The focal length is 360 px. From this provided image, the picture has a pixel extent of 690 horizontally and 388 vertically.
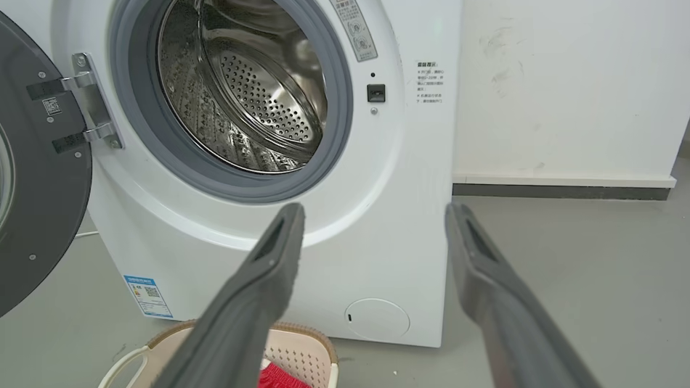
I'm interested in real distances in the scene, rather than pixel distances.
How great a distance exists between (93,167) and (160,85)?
6.70 inches

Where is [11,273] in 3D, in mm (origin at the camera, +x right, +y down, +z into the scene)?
(-443, 106, 486)

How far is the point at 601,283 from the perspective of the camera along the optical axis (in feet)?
2.45

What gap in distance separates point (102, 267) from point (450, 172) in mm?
972

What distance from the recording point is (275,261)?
0.286ft

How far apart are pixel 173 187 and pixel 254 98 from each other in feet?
1.19

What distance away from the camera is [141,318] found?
80.7cm

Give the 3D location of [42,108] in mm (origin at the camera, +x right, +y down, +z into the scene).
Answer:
(-388, -110, 472)

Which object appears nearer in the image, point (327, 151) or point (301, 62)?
point (327, 151)

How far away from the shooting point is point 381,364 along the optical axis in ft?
2.14

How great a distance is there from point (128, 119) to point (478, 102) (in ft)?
2.66

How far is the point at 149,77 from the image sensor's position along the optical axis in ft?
1.79

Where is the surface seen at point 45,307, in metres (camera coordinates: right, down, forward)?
(-0.717, 0.271, 0.876)

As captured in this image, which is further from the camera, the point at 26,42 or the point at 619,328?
the point at 619,328

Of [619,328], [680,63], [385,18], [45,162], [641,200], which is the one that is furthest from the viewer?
[641,200]

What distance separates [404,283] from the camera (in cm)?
56.6

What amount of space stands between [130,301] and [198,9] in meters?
0.68

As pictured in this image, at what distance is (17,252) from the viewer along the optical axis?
0.48 m

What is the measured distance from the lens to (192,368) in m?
0.06

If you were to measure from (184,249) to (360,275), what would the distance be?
0.30 meters

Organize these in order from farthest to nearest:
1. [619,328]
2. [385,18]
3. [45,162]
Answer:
[619,328]
[45,162]
[385,18]

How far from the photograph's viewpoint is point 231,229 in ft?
1.98

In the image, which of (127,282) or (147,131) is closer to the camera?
(147,131)
